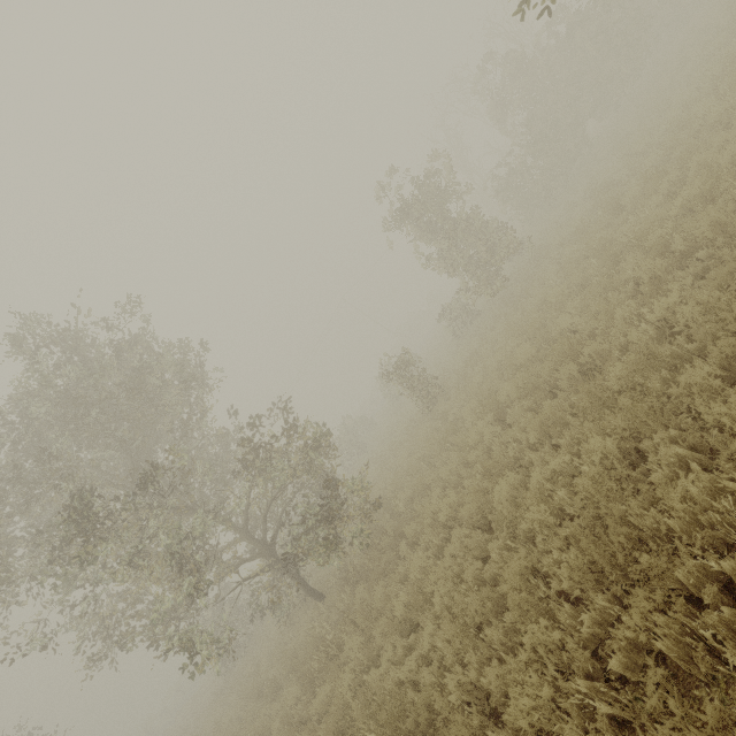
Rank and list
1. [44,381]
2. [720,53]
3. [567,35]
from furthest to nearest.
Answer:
1. [567,35]
2. [720,53]
3. [44,381]

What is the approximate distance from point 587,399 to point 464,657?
422 centimetres

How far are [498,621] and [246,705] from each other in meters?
13.8

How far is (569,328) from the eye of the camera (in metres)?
8.48

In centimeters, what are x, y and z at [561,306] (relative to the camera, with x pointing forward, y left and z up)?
(977, -514, 163)

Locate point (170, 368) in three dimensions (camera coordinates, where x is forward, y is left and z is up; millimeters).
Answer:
(11273, 6042, -18)

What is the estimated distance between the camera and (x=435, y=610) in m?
6.08

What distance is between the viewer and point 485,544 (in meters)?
6.42

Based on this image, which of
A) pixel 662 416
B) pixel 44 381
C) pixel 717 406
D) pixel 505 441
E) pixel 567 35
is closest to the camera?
pixel 717 406

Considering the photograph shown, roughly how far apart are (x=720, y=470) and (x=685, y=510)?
0.73m

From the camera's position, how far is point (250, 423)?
11273mm

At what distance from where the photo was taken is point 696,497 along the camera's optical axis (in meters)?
3.43

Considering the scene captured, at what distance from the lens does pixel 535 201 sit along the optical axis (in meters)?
20.8

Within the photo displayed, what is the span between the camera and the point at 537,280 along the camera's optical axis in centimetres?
1374

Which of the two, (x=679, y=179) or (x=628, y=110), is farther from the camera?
(x=628, y=110)

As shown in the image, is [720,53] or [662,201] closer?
[662,201]

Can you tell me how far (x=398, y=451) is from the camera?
55.5 ft

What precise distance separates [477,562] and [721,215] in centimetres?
659

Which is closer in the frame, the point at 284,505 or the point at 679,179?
the point at 679,179

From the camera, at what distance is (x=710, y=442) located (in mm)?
3930

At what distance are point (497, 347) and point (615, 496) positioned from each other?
8690 millimetres

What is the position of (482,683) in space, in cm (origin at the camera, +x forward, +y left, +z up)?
(442, -137, -379)

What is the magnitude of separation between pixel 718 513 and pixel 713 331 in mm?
2365
